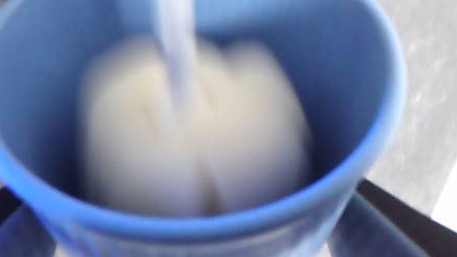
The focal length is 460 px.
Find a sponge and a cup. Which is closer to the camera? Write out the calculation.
Sponge: pixel (195, 140), depth ≈ 10.9 cm
Cup: pixel (185, 233), depth ≈ 6.0 cm
Comparison: 6.0 < 10.9
Closer: cup
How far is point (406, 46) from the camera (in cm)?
39.6
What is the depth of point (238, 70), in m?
0.123
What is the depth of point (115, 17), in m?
0.116
